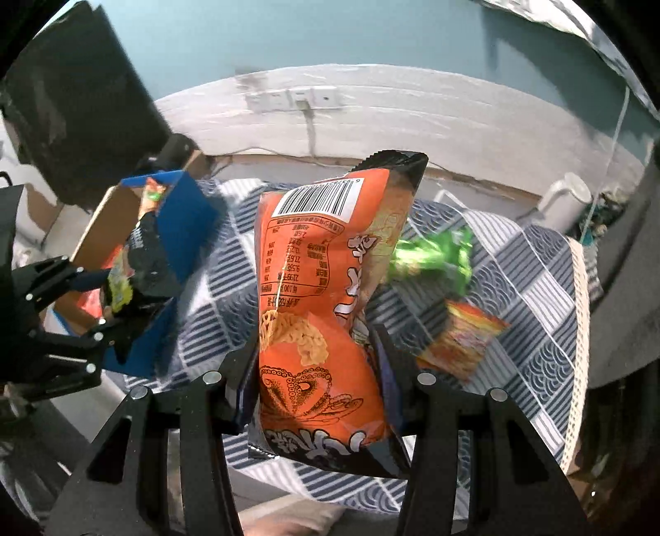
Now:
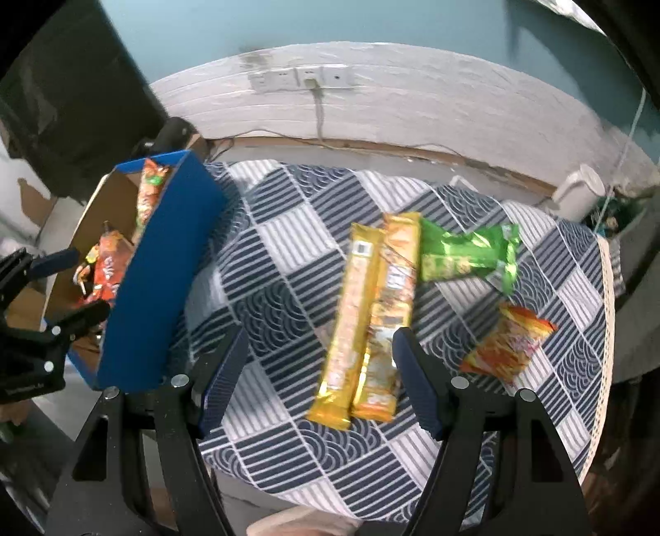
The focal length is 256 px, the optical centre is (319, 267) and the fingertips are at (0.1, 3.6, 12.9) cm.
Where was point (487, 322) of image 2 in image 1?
[443, 321]
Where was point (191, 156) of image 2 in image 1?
[185, 176]
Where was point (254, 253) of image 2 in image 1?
[236, 259]
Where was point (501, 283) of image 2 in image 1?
[454, 285]
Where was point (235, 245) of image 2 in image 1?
[221, 252]
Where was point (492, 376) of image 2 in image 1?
[448, 373]
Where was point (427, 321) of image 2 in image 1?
[383, 320]
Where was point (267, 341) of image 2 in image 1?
[243, 333]
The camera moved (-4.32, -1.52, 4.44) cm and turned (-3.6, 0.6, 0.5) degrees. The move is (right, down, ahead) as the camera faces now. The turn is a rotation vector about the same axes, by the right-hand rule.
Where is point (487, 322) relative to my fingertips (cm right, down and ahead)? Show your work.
Match in image 1: (443, 321)
Lens distortion: too large to triangulate
Depth ≈ 24.5 cm
Right of the camera ≈ 19.5 cm
Down from the camera ≈ 6.4 cm
From the fingertips = (right, down, depth) − fingertips = (19.5, 6.4, 24.5) − (0.1, 3.6, 12.9) = (19.4, 2.8, 11.6) cm
Is that point where the fingertips would close? no
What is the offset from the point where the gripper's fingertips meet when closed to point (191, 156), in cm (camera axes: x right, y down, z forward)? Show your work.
Match in image 1: (185, 176)
Lens distortion: too large to triangulate
Depth ≈ 26.3 cm
Right of the camera ≈ -15.7 cm
Down from the camera ≈ -13.5 cm
From the fingertips = (right, down, depth) − fingertips = (-15.7, -13.5, 26.3) − (0.1, 3.6, 12.9) = (-15.8, -17.1, 13.4) cm
Is that point where the fingertips would close? no
